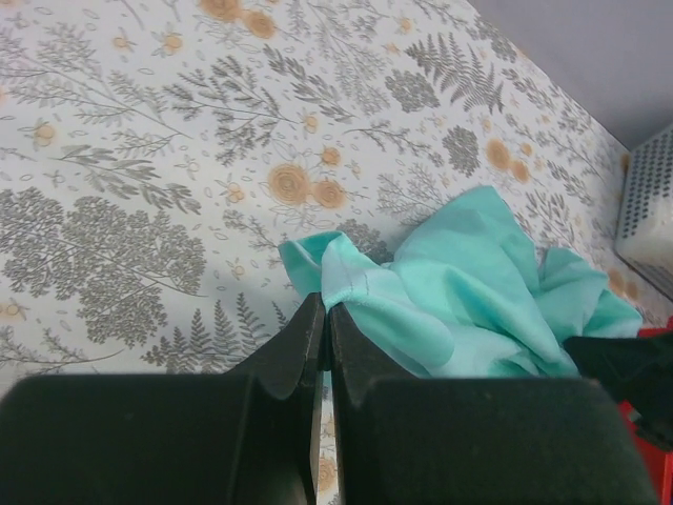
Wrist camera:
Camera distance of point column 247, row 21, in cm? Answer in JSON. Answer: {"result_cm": 38.9}
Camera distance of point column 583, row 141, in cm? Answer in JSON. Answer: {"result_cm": 60.1}
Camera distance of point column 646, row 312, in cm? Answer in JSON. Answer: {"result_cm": 60.0}
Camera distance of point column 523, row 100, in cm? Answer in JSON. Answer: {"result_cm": 55.4}
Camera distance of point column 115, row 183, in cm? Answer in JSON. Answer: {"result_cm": 31.5}
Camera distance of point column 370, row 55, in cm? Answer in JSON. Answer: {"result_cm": 44.9}
